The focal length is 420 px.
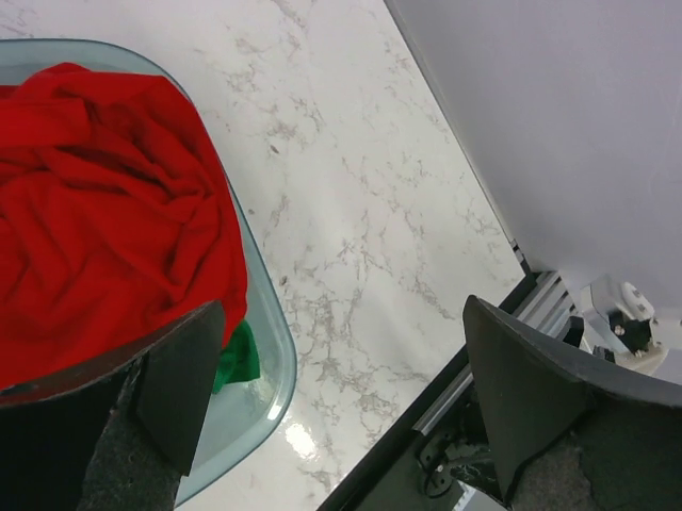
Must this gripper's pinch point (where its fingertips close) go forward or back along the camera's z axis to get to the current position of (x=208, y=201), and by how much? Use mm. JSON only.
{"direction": "forward", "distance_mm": 186}

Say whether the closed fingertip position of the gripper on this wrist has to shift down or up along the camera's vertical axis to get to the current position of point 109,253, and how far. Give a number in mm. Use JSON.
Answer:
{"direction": "up", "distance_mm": 21}

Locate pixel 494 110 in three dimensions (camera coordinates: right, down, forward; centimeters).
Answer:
(22.6, -22.4, 63.2)

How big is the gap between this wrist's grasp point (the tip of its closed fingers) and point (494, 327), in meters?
0.054

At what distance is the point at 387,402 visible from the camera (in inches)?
20.34

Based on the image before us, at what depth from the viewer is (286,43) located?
0.501 metres

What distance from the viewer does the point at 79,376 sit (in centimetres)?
8.1

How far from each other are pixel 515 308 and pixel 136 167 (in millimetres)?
576

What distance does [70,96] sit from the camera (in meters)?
0.282

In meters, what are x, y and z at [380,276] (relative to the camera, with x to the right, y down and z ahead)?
(0.043, 0.024, 0.533)

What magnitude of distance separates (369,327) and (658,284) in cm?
44.7

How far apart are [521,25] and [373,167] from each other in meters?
0.274

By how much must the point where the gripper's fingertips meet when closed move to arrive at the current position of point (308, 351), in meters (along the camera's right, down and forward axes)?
(-0.042, 0.088, 0.321)

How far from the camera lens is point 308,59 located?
1.689ft

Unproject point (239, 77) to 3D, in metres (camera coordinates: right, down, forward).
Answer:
(-0.121, -0.202, 0.465)

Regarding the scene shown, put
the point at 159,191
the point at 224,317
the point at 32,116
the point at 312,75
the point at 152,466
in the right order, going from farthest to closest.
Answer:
the point at 312,75 → the point at 159,191 → the point at 32,116 → the point at 224,317 → the point at 152,466

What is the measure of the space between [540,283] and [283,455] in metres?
0.507

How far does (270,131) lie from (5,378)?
333 mm

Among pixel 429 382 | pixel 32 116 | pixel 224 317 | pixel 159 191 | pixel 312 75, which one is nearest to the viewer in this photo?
pixel 224 317

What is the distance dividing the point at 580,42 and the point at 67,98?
556mm

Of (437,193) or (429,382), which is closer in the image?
(429,382)

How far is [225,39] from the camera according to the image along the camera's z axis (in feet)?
1.517

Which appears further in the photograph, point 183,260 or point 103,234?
point 183,260

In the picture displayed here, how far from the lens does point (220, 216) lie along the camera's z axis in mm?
345

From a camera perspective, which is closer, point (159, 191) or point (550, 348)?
point (550, 348)

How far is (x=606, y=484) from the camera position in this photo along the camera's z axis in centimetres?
6.9

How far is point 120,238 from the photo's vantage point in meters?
0.289
